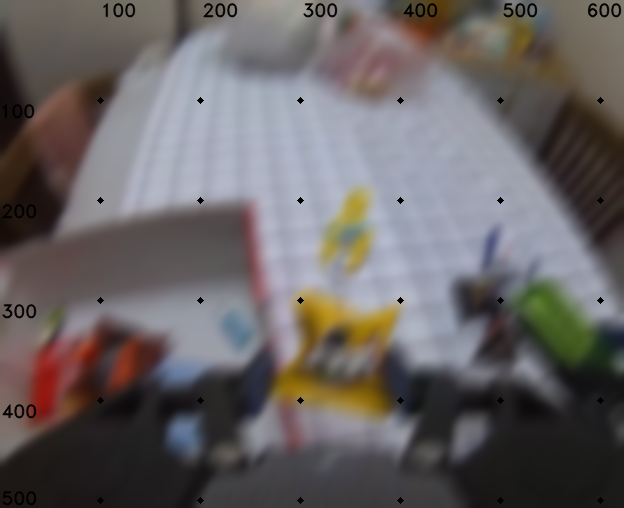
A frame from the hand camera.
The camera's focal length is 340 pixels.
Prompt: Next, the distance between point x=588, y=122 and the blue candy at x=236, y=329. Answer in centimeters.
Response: 118.2

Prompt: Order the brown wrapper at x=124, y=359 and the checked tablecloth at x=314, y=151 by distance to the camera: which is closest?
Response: brown wrapper

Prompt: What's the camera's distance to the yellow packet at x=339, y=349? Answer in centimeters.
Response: 13.3

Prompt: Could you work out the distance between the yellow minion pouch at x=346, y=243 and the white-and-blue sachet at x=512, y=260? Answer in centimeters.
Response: 20.8

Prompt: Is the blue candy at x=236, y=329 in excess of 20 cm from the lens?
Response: yes

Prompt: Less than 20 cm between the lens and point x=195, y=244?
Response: no

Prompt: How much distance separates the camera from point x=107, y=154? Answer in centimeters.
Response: 47.1

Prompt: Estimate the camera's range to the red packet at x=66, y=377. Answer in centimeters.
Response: 23.8

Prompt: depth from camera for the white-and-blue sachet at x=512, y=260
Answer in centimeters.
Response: 36.6

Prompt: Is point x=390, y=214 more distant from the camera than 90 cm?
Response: no

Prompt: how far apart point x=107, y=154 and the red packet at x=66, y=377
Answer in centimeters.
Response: 37.7

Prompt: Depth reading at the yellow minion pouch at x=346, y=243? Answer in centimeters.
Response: 37.5

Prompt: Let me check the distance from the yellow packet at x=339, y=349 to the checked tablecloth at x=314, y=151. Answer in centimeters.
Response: 39.6

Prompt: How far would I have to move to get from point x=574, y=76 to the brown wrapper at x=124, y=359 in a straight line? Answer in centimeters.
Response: 139.6

